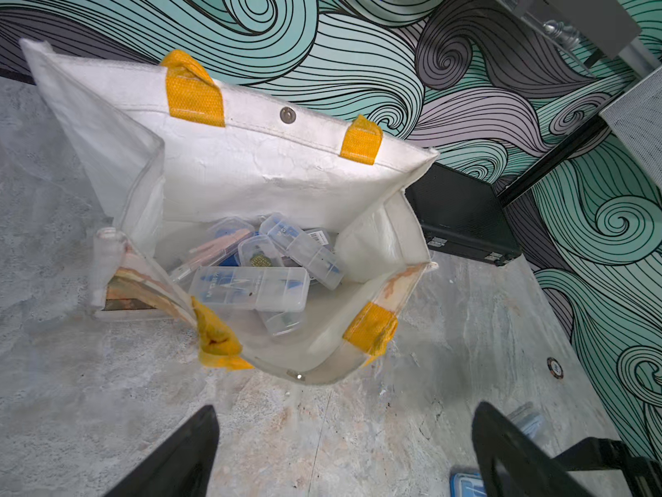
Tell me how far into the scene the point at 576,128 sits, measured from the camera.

65.8 centimeters

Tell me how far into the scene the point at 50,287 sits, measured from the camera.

29.8 centimeters

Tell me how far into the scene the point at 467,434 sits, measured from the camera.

39.3 centimeters

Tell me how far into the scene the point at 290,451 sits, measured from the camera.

30.4 centimeters

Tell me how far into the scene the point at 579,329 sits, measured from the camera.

64.1 centimeters

